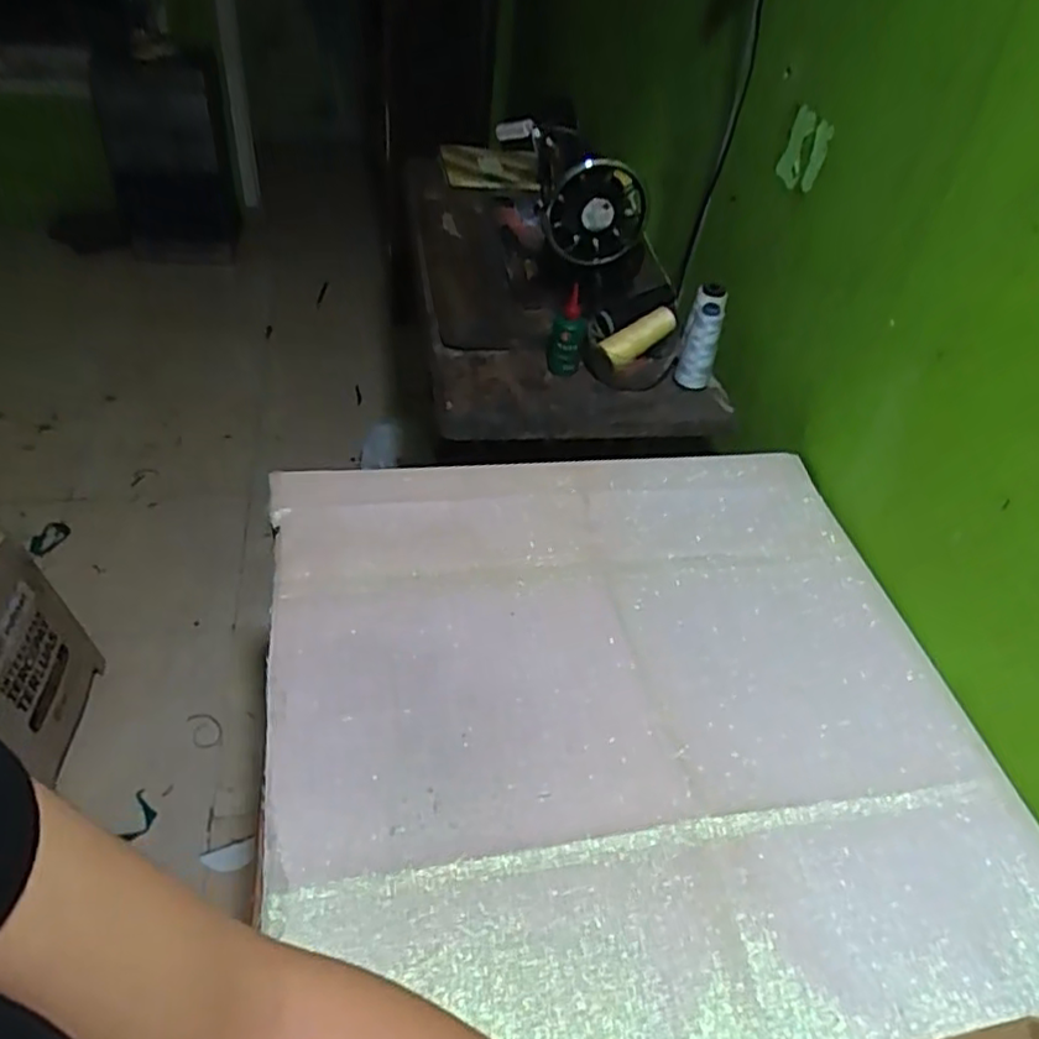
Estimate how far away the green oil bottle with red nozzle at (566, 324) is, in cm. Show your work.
Opposite edges: (576, 283), (560, 376)
Real size ≈ 12.2 cm
Apparent size = √((576 - 560)² + (376 - 283)²) = 94 px
Focal length ≈ 760 px
Distance from the camera = focal length × real size / apparent size = 760 × 12.2 / 94 = 98.6 cm
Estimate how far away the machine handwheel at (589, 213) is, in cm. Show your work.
Opposite edges: (595, 158), (595, 268)
Real size ≈ 14.4 cm
Apparent size = 268 - 158 = 110 px
Distance from the camera = focal length × real size / apparent size = 760 × 14.4 / 110 = 99.5 cm
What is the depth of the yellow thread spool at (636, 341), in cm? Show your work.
Opposite edges: (606, 357), (675, 316)
Real size ≈ 10.6 cm
Apparent size = √((675 - 606)² + (357 - 316)²) = 80 px
Distance from the camera = focal length × real size / apparent size = 760 × 10.6 / 80 = 100.7 cm
